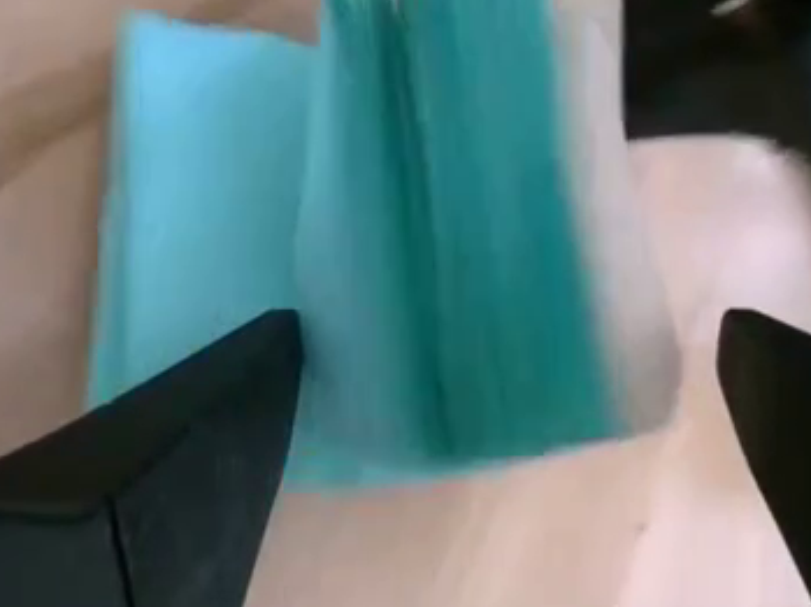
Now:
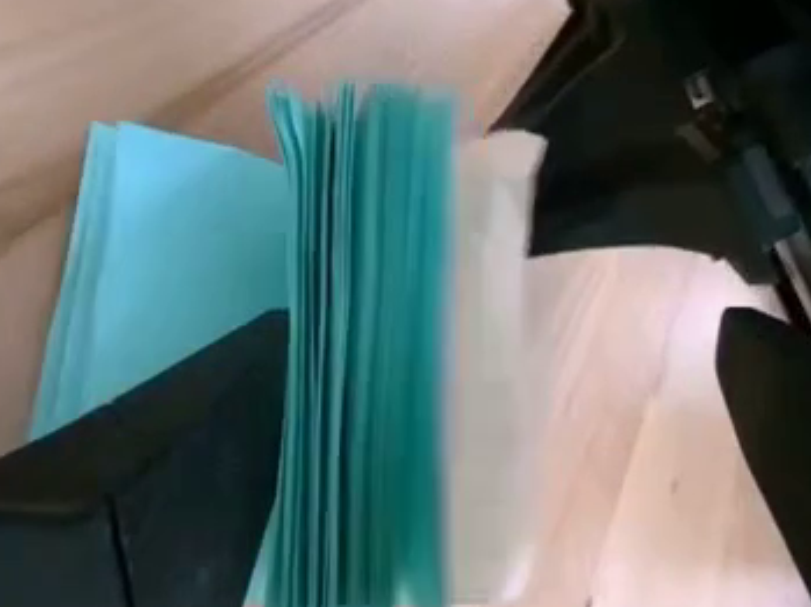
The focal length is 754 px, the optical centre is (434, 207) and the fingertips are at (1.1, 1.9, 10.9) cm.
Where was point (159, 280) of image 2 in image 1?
[201, 184]
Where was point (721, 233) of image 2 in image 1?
[784, 120]
